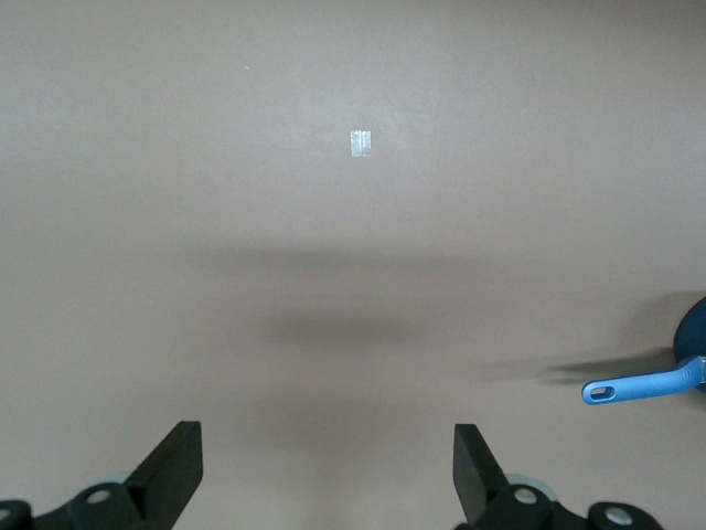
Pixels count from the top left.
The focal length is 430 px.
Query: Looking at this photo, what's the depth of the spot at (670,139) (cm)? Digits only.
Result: 52.5
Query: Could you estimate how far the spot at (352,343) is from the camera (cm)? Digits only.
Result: 58.1
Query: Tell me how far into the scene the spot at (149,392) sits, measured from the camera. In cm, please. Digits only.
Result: 59.5
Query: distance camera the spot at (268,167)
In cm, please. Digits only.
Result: 52.8
